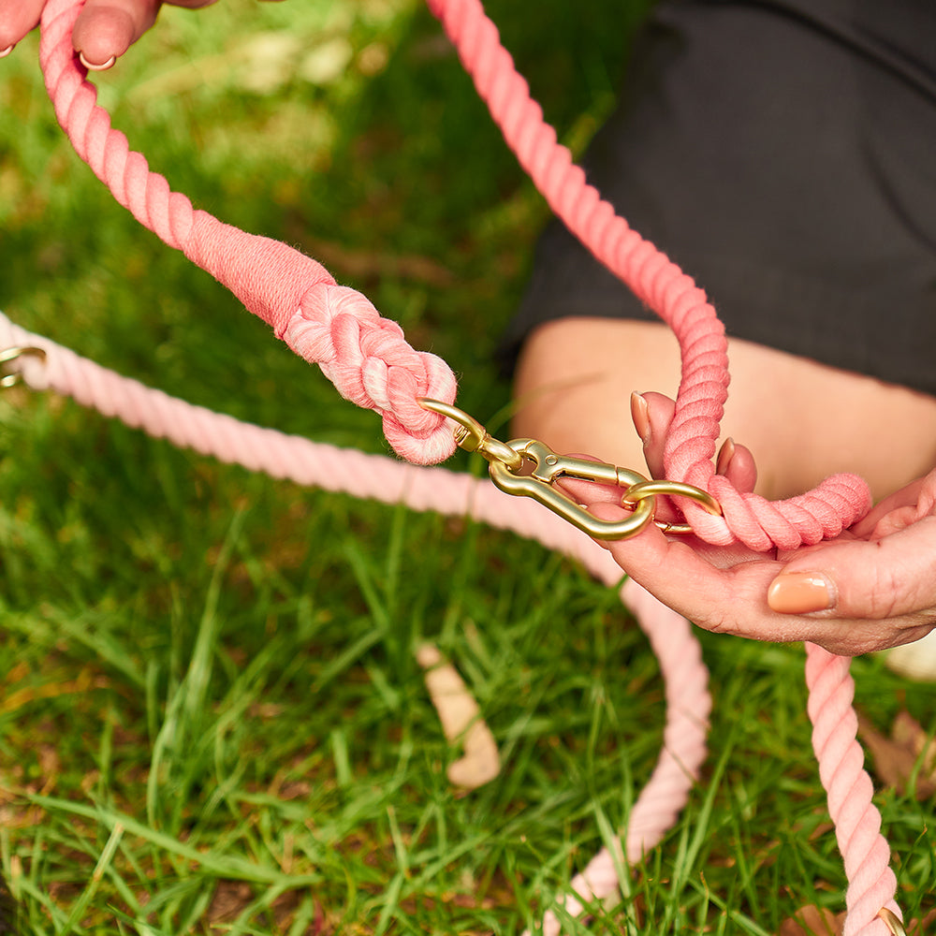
> Let's figure out how wide the dry leaf on grass at (x=460, y=721) is. Use meters.
0.014 m
> How big is the gold carabiner clip at (x=548, y=468) along its longest side, in meters?
0.082 m
> How long is the rope knot at its longest point, in meters?
0.055 m
> Measure longest side of the dry leaf on grass at (x=460, y=721). Use meters.
0.052 m
> Would you say the rope knot is wider than 0.05 m? (Y/N)
N
> Which is the more faraway one, the rope knot or the dry leaf on grass at (x=460, y=721)?
The dry leaf on grass
> Estimate depth: the gold carabiner clip at (x=548, y=468). Use meters.
0.364 m
